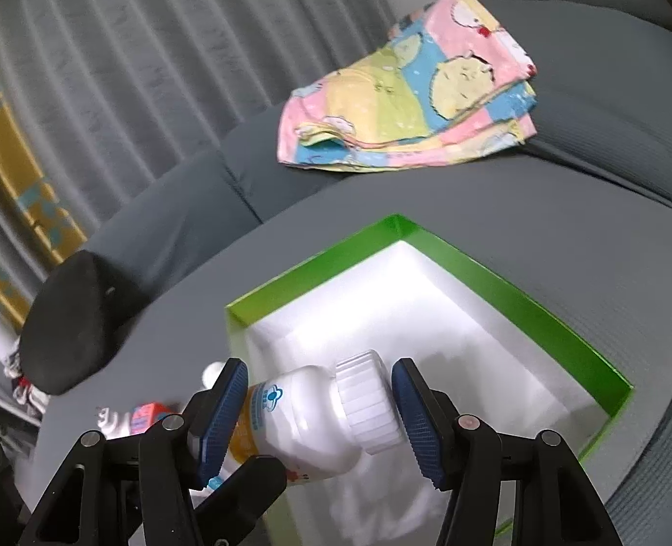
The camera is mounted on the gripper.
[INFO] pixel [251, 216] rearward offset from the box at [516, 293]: 18.2 in.
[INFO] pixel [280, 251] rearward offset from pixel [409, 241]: 7.7 in.
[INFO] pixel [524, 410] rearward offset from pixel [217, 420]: 3.6 in.
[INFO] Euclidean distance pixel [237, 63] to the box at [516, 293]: 43.0 in.
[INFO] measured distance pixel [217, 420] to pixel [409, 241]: 10.3 in.
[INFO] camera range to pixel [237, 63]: 32.5 in.
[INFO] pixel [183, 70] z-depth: 29.6 in.
